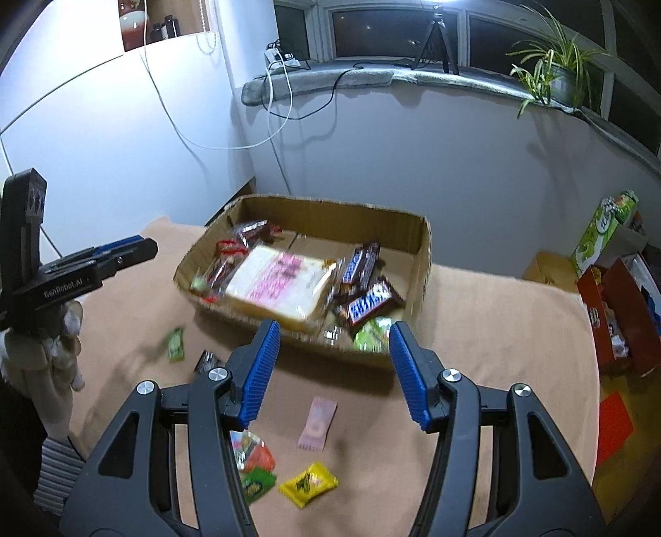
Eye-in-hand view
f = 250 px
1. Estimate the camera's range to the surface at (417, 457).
Close to 161 millimetres.
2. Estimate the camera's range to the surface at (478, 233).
Close to 661 millimetres.
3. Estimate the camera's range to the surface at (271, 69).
Close to 583 millimetres.
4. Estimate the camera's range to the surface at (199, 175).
Close to 583 millimetres.
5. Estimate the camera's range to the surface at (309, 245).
Close to 342 millimetres.
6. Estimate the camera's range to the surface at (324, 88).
Close to 526 millimetres.
